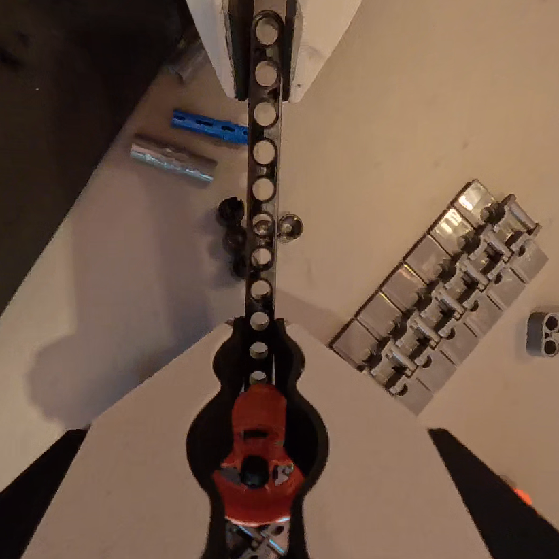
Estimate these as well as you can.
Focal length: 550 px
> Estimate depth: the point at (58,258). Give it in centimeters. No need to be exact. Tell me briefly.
The camera is 16 cm from the point at (58,258).
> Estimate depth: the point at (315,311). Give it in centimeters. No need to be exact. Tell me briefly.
The camera is 17 cm from the point at (315,311).
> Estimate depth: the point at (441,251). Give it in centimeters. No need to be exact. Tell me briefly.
The camera is 18 cm from the point at (441,251).
